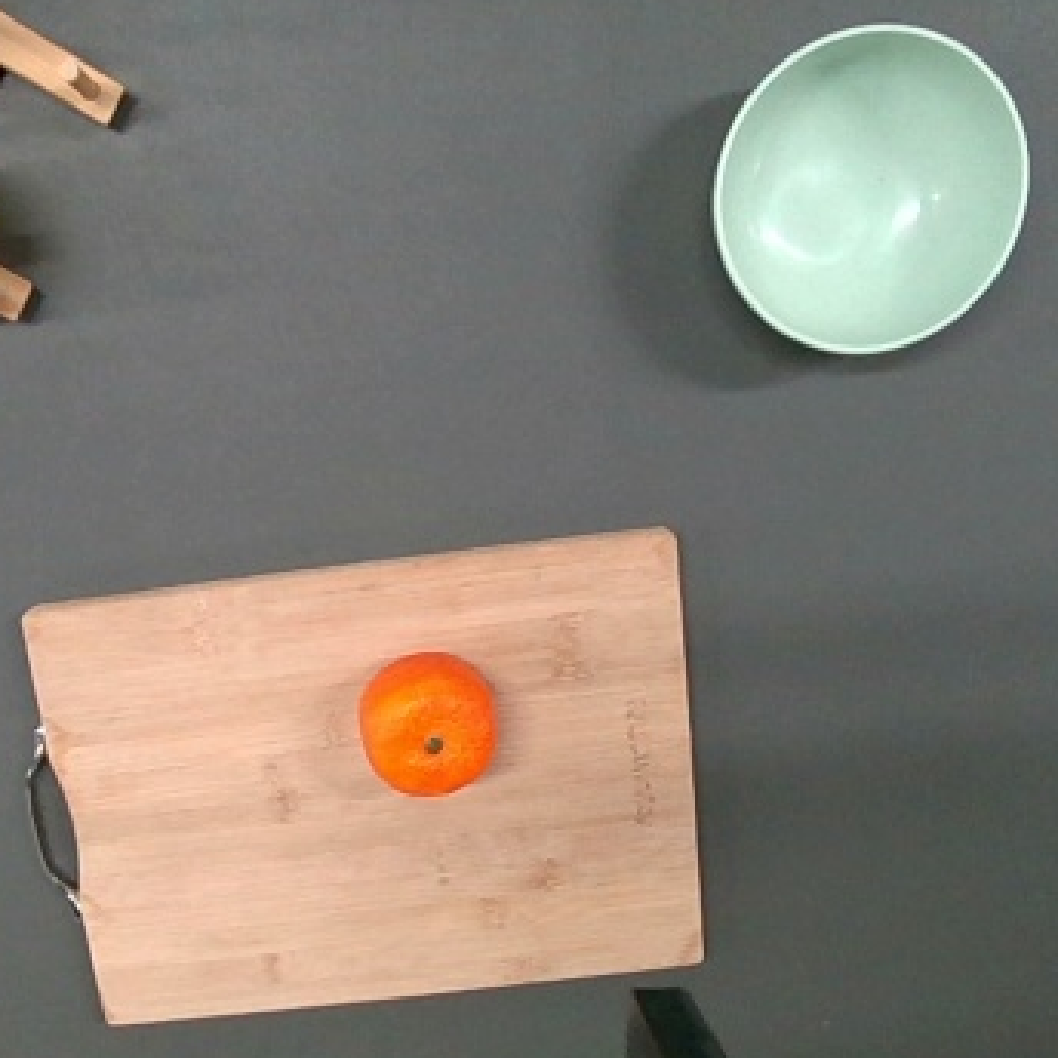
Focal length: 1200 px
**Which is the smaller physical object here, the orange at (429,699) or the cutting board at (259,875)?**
orange

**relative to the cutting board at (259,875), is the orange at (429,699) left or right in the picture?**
right

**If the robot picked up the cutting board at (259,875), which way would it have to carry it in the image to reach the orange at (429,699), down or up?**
up

